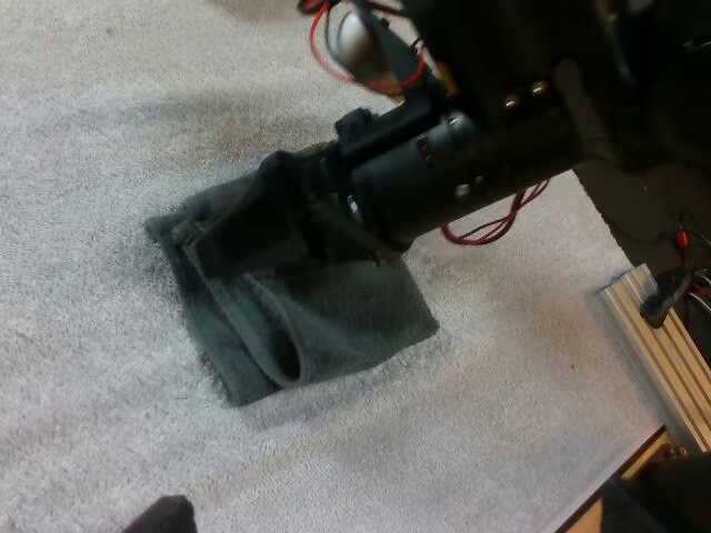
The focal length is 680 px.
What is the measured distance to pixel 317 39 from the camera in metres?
0.519

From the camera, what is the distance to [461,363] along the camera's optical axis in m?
0.474

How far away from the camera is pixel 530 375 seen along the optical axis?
0.506 metres

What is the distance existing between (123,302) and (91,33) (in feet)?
0.570

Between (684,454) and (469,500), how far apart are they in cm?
24.4

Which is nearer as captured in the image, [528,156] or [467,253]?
[528,156]

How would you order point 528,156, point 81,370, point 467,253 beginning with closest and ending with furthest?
point 528,156, point 81,370, point 467,253

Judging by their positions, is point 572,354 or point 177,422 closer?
point 177,422

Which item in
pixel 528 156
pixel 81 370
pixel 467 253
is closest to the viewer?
pixel 528 156

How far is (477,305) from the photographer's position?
19.84 inches

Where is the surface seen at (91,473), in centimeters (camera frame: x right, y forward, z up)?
(-13.2, 32.3, -9.2)

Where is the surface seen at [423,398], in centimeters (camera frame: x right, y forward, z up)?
(3.6, 44.4, -7.9)

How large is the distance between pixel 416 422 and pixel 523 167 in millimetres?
223

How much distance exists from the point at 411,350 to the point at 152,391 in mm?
174

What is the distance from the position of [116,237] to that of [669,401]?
0.456 m

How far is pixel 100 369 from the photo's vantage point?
1.126 ft

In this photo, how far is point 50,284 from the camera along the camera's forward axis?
13.63 inches

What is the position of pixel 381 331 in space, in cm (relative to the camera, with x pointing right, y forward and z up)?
(0.7, 42.0, -3.3)

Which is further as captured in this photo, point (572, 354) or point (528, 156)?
point (572, 354)

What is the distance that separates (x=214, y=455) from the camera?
1.172ft

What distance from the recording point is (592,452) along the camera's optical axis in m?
0.512

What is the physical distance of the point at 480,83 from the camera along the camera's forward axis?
241 mm

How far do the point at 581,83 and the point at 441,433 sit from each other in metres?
0.269
